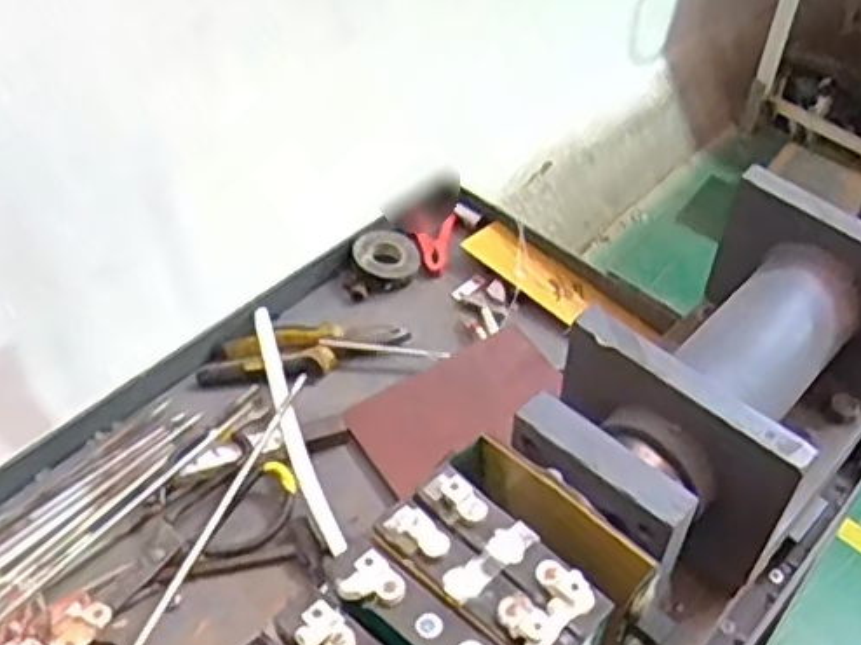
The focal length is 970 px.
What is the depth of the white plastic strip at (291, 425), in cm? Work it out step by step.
Edge pixels: (253, 313), (336, 555)
Physical size ≈ 24.7 cm
Size in pixels = √((336 − 253)² + (555 − 313)²) = 256 px
Distance from the camera = focal length × physical size / size in pixels = 970 × 24.7 / 256 = 93.6 cm
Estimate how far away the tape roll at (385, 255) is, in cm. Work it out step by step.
Edge pixels: (350, 259), (421, 259)
Physical size ≈ 8.2 cm
Size in pixels = 421 − 350 = 71 px
Distance from the camera = focal length × physical size / size in pixels = 970 × 8.2 / 71 = 112.0 cm
